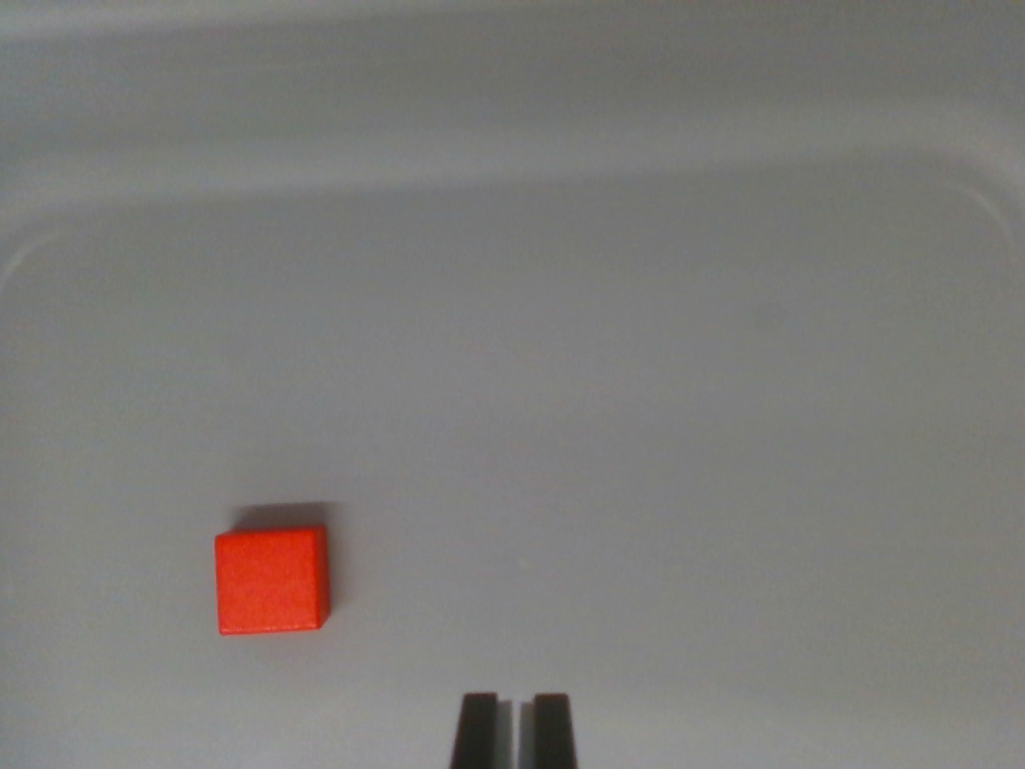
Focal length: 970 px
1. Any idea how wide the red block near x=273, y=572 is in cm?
approximately 4.7 cm
